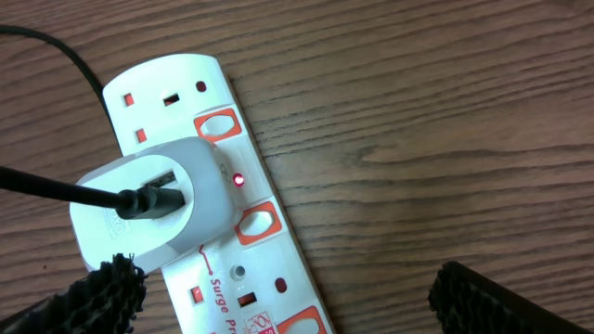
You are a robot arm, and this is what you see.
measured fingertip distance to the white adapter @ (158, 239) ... 6 centimetres
